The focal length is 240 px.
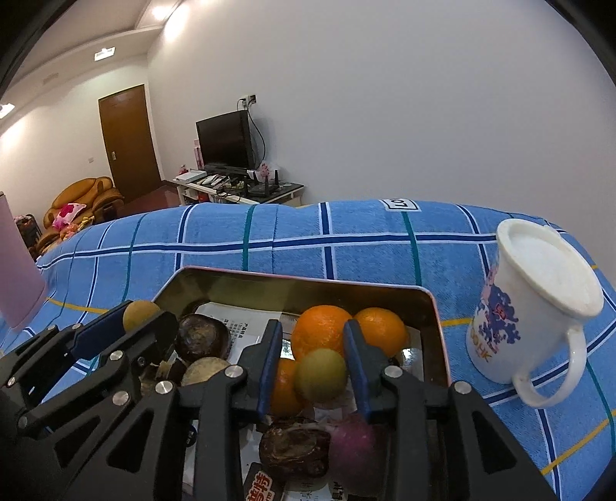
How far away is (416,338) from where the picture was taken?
0.161 meters

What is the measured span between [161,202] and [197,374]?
3702mm

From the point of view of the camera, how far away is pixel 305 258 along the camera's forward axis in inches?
8.04

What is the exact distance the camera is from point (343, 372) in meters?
0.101

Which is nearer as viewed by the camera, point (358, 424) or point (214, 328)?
point (358, 424)

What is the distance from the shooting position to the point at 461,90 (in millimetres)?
607

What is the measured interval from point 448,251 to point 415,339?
0.299ft

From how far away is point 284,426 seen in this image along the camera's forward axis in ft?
0.337

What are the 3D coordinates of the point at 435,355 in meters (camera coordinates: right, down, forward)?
(0.076, 0.055, 0.122)

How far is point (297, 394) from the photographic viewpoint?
0.111 meters

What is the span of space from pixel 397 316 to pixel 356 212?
11.1cm

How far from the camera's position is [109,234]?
0.238m

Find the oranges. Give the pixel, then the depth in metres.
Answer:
[322,328], 0.133 metres

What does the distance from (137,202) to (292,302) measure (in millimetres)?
4309

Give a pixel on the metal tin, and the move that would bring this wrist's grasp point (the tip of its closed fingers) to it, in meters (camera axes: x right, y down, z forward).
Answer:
[410,300], offset (0.069, -0.012, 0.026)

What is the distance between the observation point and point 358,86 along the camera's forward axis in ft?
2.920

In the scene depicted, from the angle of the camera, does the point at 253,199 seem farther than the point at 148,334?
Yes

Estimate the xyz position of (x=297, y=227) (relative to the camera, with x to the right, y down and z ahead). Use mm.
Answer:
(-12, -35, 216)

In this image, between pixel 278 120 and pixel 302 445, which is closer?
pixel 302 445
